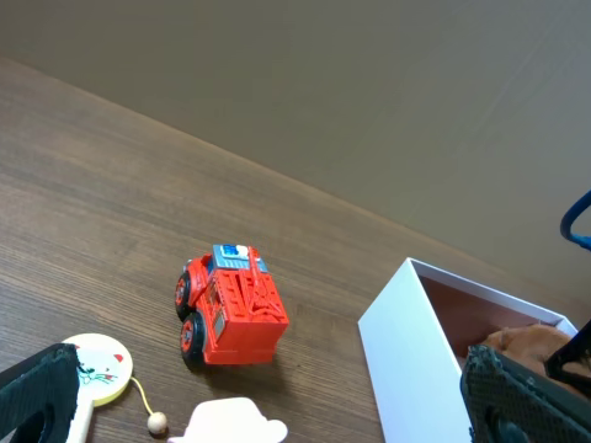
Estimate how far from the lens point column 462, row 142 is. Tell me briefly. Its depth is about 598mm.
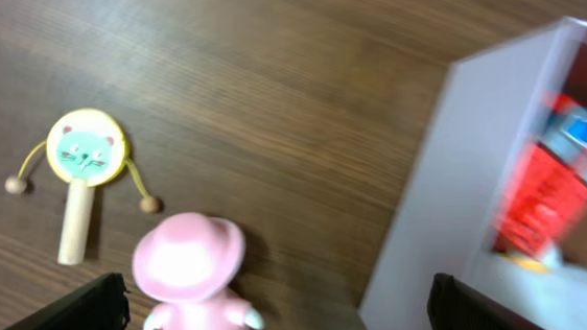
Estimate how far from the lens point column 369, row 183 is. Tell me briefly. Its depth is about 240mm.
